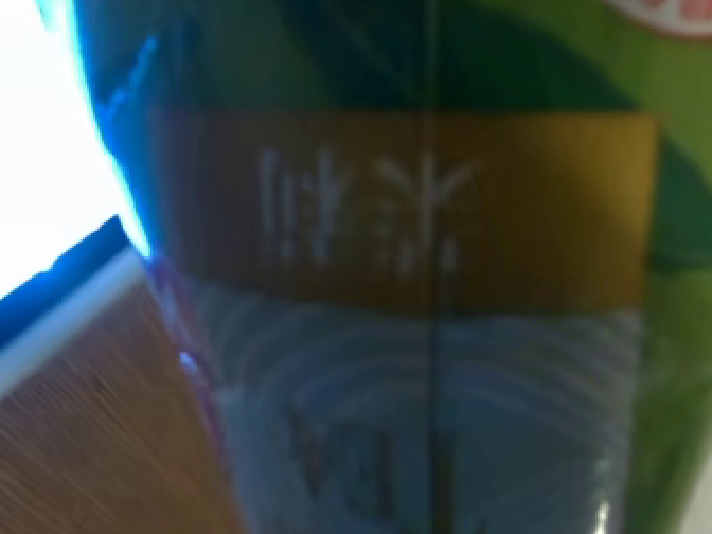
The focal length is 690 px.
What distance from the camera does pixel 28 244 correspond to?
11.3cm

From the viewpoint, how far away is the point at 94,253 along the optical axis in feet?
0.406

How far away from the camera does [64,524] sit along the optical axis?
204mm

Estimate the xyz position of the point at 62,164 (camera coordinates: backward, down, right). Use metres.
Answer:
(-0.117, -0.017, -0.046)

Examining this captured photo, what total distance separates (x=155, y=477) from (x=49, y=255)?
138mm

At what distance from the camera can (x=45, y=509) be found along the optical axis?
20.0 cm

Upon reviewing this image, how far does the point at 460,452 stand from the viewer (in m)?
0.060

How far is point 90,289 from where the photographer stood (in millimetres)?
123

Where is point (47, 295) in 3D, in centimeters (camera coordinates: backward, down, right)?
(-11.6, 0.4, -4.7)

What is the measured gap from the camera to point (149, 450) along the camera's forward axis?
0.767 ft

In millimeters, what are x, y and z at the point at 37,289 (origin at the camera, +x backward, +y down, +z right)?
(-114, 3, -48)

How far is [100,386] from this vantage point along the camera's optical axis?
8.59 inches

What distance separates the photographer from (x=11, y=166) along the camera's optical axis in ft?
0.361
